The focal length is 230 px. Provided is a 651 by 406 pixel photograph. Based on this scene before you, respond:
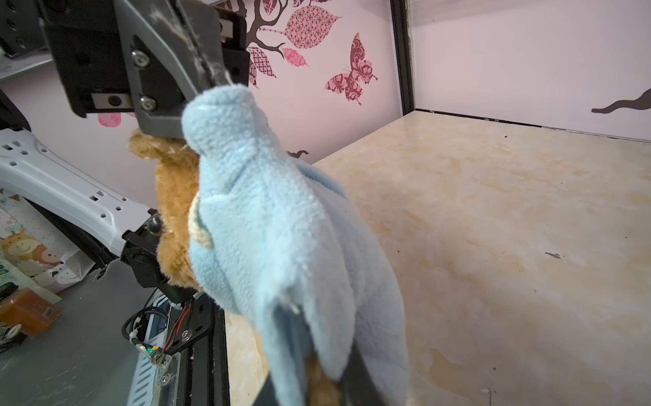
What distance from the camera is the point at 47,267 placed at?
1.719ft

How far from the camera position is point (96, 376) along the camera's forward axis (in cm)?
34.3

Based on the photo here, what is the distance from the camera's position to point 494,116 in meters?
0.602

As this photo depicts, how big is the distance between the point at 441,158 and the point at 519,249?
258mm

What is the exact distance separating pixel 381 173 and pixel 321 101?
316 mm

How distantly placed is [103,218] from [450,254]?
0.476 metres

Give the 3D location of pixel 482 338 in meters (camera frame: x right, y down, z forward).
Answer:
(0.161, 0.130, 0.250)

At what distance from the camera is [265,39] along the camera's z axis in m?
0.579

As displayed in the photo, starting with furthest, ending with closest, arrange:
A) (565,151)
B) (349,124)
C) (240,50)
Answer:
(349,124)
(565,151)
(240,50)

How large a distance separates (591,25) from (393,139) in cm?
38.8

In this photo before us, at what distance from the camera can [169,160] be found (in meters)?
0.124

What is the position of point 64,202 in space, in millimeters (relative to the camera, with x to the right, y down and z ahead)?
(-340, 0, 288)

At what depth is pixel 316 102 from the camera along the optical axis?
699 mm

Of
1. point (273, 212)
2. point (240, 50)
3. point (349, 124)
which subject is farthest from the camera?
point (349, 124)

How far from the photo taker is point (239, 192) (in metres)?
0.067

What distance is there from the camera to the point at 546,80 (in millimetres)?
485

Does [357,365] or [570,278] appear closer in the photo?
[357,365]

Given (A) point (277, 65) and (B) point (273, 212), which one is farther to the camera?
(A) point (277, 65)

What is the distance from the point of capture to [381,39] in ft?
2.325

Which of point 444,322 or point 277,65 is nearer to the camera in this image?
point 444,322

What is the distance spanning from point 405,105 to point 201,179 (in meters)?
0.874

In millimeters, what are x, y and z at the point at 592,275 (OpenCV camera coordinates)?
(289, 73, 266)

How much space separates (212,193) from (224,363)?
327 millimetres
